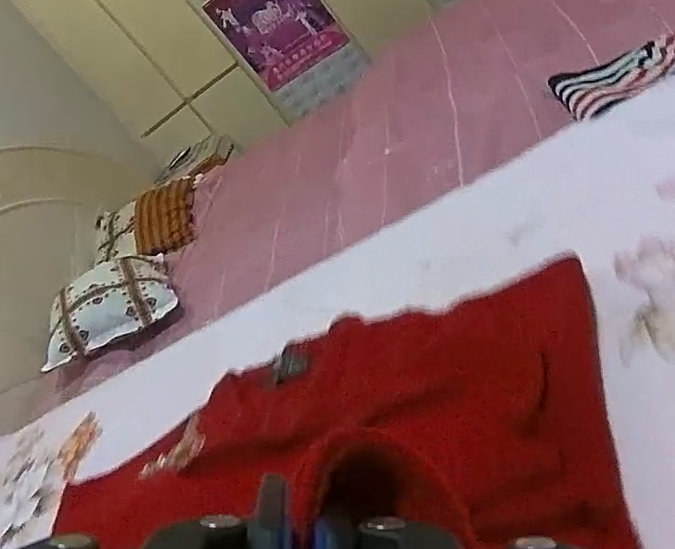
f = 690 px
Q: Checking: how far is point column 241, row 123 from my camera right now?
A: ~278.0 centimetres
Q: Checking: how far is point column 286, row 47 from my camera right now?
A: ~260.5 centimetres
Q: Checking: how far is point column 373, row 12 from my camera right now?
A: ~251.6 centimetres
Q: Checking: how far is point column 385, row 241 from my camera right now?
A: ~56.6 centimetres
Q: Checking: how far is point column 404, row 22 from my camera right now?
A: ~252.7 centimetres
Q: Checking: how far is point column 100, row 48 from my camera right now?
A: ~259.9 centimetres
